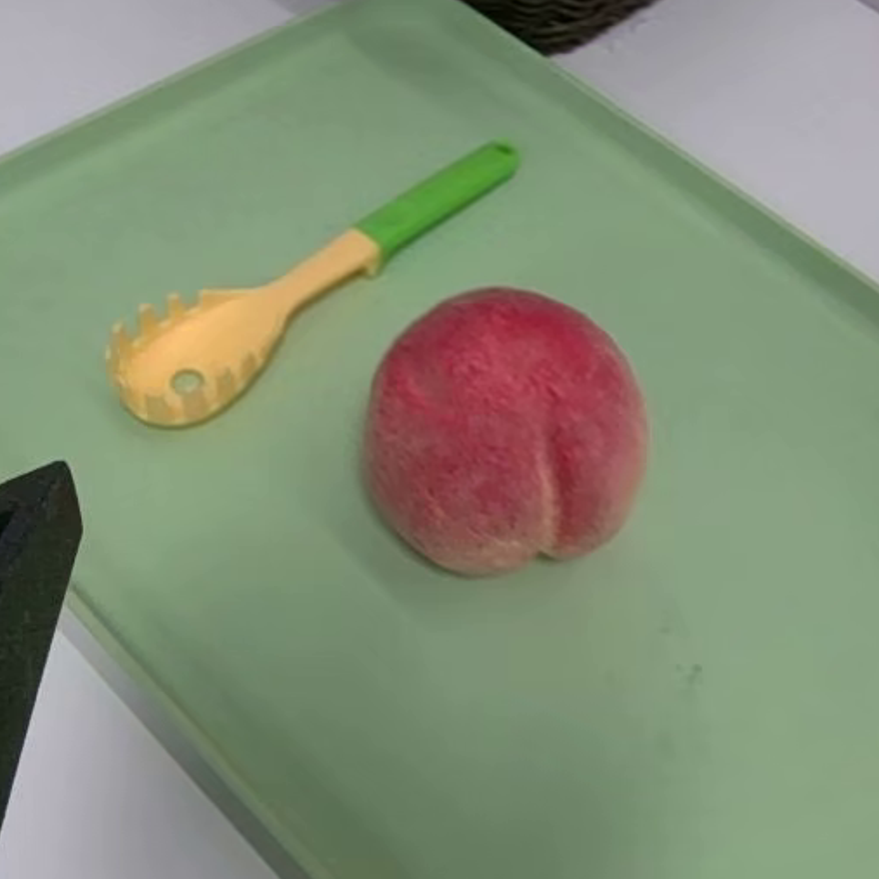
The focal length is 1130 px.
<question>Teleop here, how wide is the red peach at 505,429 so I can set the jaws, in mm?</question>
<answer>70 mm</answer>
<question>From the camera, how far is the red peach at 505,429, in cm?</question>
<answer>26.0 cm</answer>
